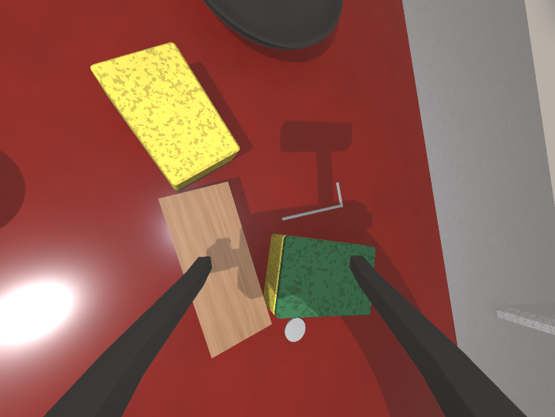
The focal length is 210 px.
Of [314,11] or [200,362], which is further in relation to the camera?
[314,11]

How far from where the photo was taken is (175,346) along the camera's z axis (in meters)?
0.181

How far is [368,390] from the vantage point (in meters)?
0.262

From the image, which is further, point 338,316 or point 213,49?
point 338,316

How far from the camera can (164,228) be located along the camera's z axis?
0.182 metres

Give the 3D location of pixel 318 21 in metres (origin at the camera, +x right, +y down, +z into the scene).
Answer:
(0.046, -0.207, 0.234)

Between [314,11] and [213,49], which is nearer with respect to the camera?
[213,49]

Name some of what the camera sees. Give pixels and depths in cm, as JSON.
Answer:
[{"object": "hex key", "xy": [318, 210], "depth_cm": 24.2}, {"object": "coin", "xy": [294, 330], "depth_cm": 22.4}, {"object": "sponge", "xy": [314, 278], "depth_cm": 19.6}, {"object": "block", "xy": [232, 272], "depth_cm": 17.6}]

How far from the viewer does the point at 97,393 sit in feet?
0.220

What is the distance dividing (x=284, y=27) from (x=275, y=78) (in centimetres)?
5.9

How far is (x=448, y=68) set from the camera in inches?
78.73

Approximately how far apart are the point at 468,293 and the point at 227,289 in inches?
103.39

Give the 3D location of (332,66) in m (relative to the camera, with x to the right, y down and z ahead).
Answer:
(0.069, -0.177, 0.265)

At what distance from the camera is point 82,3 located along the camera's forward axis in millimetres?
167

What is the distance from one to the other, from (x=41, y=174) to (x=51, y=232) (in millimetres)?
42

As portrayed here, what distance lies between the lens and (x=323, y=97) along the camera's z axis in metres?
0.256

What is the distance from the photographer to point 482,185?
2140 millimetres

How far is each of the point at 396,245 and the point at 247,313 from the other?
0.743 feet
